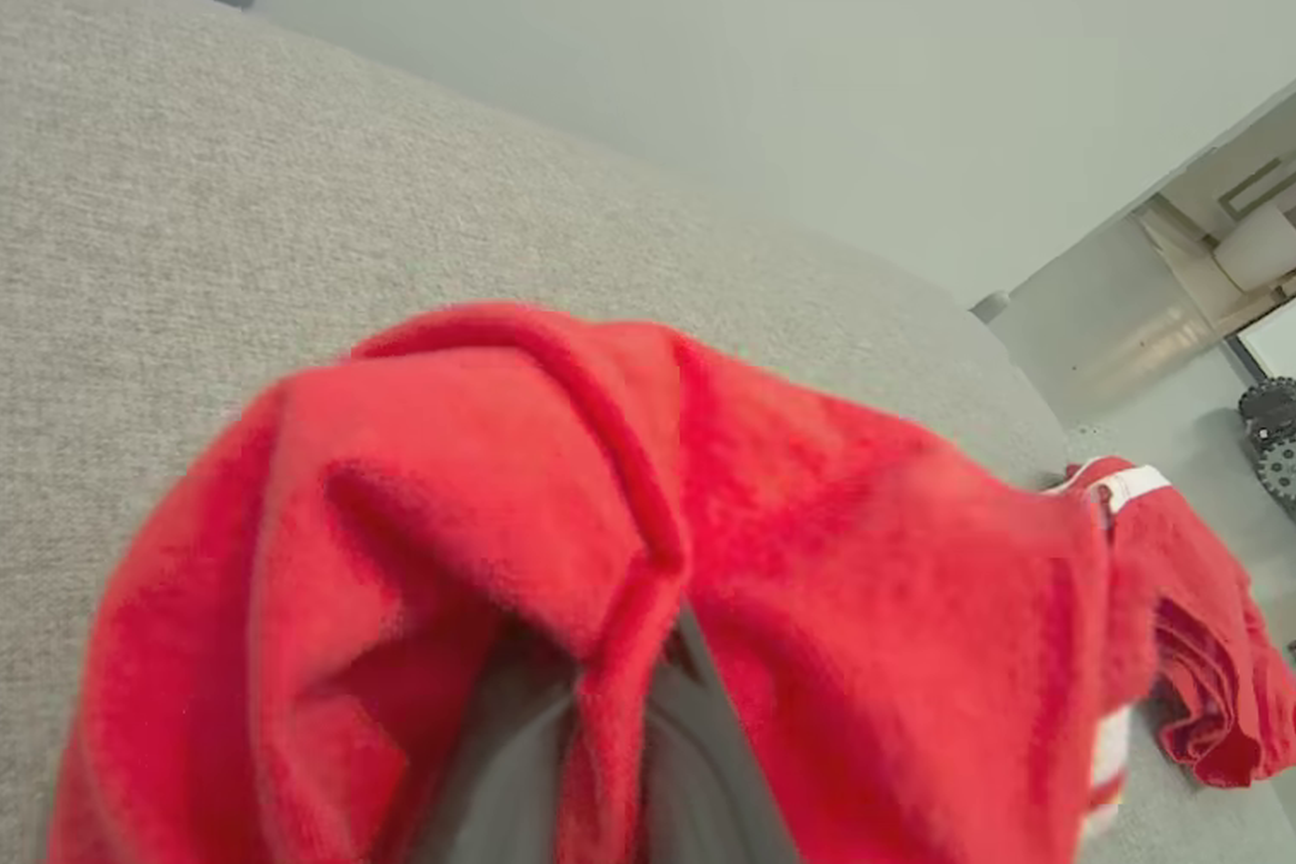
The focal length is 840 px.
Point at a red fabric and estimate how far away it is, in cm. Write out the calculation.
Position in the image: (1235, 700)
Opposite edges: (1137, 497), (1259, 780)
Span in the image = sqrt((1259 - 1137)^2 + (780 - 497)^2) = 308 px
Actual span ≈ 12.8 cm
Distance = focal length * actual span / span in the image = 840 * 12.8 / 308 = 34.9 cm
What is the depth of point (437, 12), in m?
0.565
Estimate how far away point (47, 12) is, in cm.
20.6
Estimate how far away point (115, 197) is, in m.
0.180
